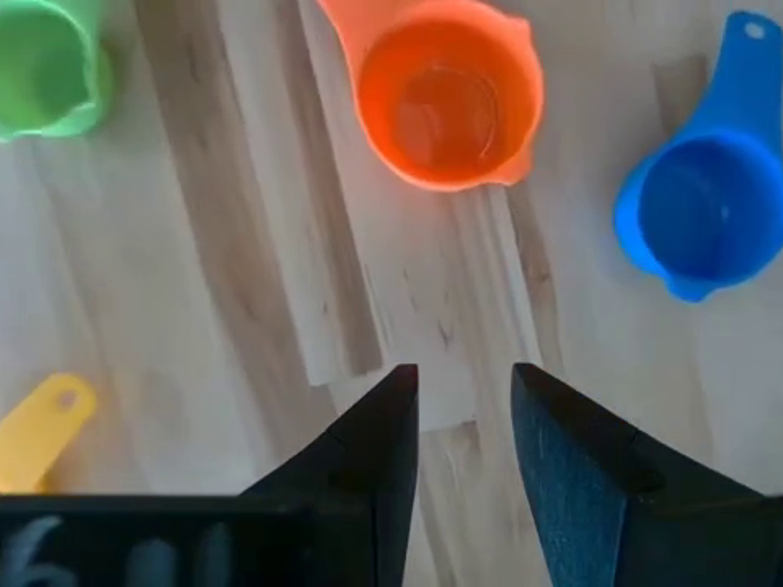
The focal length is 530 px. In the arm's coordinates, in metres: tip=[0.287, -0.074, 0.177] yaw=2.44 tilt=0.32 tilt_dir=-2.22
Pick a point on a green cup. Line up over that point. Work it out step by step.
Green cup: at (33, 57)
Going straight down, the gripper lands at: (447, 320)
Error right in the picture ≈ -0.215 m
Error up in the picture ≈ 0.139 m
Picture right, in the arm's axes = (cos(yaw), sin(yaw)) = (cos(2.44), sin(2.44)) = (-0.764, 0.645)
Picture up, in the arm's axes = (-sin(yaw), cos(yaw)) = (-0.645, -0.764)
Move = error right × picture right + error up × picture up = -0.215 × (-0.764, 0.645) + 0.139 × (-0.645, -0.764) = (0.075, -0.245) m
Target = tip + move = (0.287, -0.074) + (0.075, -0.245) = (0.362, -0.319) m
Length of the move = √(0.075² + (-0.245)²) = 0.256 m
Lined up already (within 0.02 m)? 0.256 ≥ 0.02, so no
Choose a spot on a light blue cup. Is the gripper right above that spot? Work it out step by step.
Light blue cup: at (703, 206)
Going straight down, the gripper lands at: (447, 320)
Error right in the picture ≈ 0.141 m
Error up in the picture ≈ 0.063 m
Picture right, in the arm's axes = (cos(yaw), sin(yaw)) = (cos(2.44), sin(2.44)) = (-0.764, 0.645)
Picture up, in the arm's axes = (-sin(yaw), cos(yaw)) = (-0.645, -0.764)
Move = error right × picture right + error up × picture up = 0.141 × (-0.764, 0.645) + 0.063 × (-0.645, -0.764) = (-0.148, 0.043) m
Target = tip + move = (0.287, -0.074) + (-0.148, 0.043) = (0.139, -0.031) m
Length of the move = √((-0.148)² + 0.043²) = 0.154 m
Lined up (within 0.02 m)? 0.154 ≥ 0.02, so no
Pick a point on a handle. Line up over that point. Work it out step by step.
Handle: at (12, 459)
Going straight down, the gripper lands at: (447, 320)
Error right in the picture ≈ -0.220 m
Error up in the picture ≈ -0.067 m
Picture right, in the arm's axes = (cos(yaw), sin(yaw)) = (cos(2.44), sin(2.44)) = (-0.764, 0.645)
Picture up, in the arm's axes = (-sin(yaw), cos(yaw)) = (-0.645, -0.764)
Move = error right × picture right + error up × picture up = -0.220 × (-0.764, 0.645) + (-0.067) × (-0.645, -0.764) = (0.211, -0.091) m
Target = tip + move = (0.287, -0.074) + (0.211, -0.091) = (0.498, -0.165) m
Length of the move = √(0.211² + (-0.091)²) = 0.230 m
Lined up already (within 0.02 m)? 0.230 ≥ 0.02, so no
